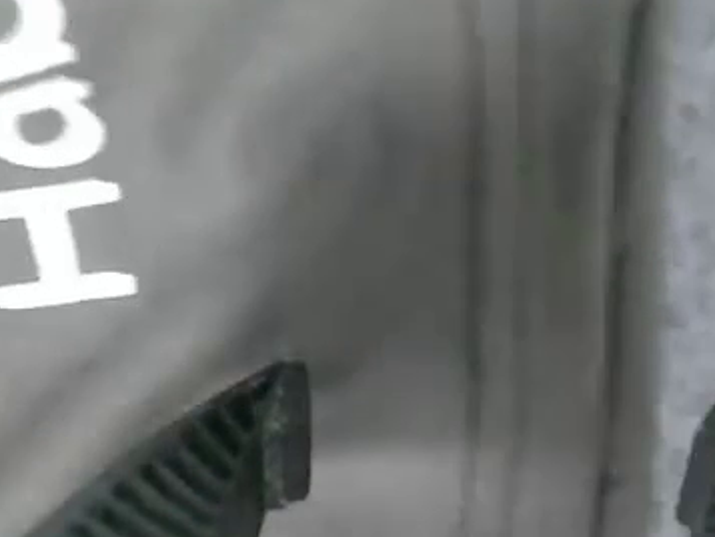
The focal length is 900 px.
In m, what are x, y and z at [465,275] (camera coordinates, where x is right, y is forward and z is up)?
(0.015, 0.127, -0.001)

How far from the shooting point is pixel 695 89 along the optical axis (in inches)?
4.73

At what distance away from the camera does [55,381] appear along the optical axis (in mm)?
130

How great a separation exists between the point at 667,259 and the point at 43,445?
93 mm

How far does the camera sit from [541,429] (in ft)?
0.432

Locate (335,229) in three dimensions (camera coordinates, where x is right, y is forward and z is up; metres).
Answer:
(-0.003, 0.125, 0.005)

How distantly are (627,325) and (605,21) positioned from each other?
0.139ft

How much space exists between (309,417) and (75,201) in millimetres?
45

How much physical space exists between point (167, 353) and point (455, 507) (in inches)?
1.90

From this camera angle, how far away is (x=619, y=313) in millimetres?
127

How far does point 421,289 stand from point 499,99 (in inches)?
1.13

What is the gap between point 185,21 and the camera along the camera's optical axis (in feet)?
0.387

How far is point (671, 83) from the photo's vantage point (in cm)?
12.0

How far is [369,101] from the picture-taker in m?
0.119

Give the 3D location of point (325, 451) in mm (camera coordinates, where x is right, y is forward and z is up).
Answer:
(-5, 135, -27)

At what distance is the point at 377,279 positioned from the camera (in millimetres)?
128

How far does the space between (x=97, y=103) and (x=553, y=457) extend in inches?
3.21

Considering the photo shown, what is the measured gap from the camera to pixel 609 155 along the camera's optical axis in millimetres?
122
